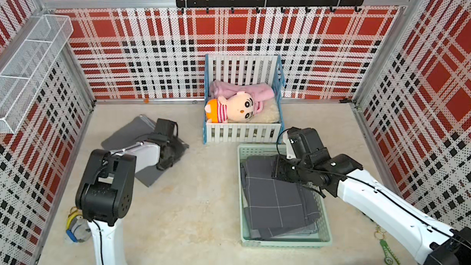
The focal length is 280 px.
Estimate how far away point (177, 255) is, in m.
0.832
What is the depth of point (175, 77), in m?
1.207
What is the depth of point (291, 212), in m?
0.847
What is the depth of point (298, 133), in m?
0.651
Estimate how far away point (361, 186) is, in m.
0.529
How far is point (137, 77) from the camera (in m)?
1.207
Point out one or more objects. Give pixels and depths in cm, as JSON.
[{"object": "white wire mesh shelf", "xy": [2, 107], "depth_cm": 69.9}, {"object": "plush doll", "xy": [241, 106], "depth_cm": 101.6}, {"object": "black hook rail", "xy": [257, 3], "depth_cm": 90.1}, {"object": "pink blanket", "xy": [217, 89], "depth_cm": 107.7}]
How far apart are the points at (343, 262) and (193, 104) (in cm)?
80.3
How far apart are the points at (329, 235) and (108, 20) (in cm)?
98.5
